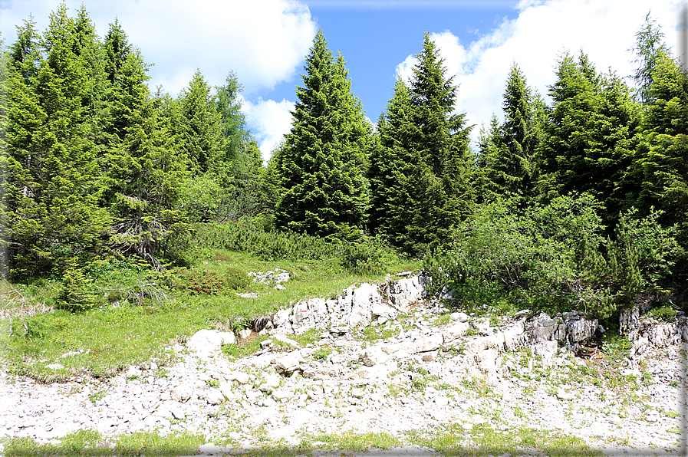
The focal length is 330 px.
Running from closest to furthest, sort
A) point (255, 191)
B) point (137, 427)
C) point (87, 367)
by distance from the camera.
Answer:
1. point (137, 427)
2. point (87, 367)
3. point (255, 191)

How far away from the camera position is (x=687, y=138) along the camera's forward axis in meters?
12.1

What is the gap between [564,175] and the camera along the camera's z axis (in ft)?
56.4

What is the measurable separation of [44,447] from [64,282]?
8.47m

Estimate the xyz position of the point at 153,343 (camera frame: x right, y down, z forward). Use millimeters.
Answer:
(-5985, 3632, 10352)

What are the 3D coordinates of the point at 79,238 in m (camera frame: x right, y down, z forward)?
(-11.17, 0.40, 13.89)

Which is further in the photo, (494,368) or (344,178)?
(344,178)

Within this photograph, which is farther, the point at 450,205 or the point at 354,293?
the point at 450,205

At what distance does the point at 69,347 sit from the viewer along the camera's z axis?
9.53 metres

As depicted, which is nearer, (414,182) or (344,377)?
(344,377)

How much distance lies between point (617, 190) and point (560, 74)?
821cm

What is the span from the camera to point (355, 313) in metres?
13.7

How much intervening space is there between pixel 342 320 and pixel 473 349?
501 centimetres

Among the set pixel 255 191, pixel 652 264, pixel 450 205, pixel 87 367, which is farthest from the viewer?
pixel 255 191

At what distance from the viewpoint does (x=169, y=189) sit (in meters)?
16.0

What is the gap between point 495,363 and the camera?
10617mm

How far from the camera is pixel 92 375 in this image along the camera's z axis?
8734 millimetres

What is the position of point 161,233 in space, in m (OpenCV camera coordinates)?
(-8.76, 0.24, 15.78)

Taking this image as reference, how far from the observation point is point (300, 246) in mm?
20281

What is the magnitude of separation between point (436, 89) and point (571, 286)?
1416cm

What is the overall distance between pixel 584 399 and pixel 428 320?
18.3 feet

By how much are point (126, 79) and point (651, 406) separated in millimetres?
24396

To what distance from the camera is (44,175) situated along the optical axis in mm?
13609
